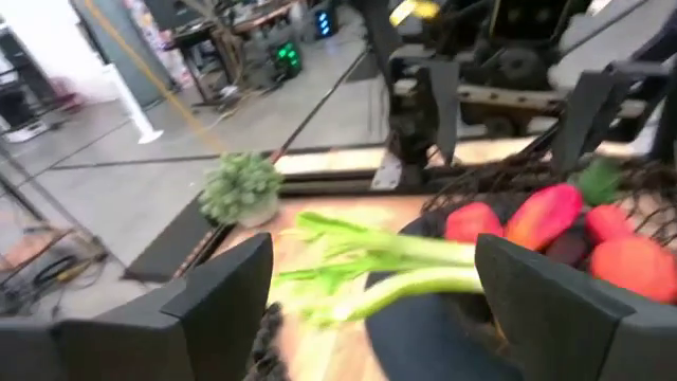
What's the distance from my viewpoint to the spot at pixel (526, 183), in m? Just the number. 0.536
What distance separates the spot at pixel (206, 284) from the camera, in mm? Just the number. 73
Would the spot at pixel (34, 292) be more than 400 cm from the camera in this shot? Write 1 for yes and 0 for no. 0
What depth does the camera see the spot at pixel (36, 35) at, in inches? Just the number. 204.1
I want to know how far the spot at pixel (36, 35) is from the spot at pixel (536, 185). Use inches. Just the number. 284.0
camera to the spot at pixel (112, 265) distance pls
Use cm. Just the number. 224.6
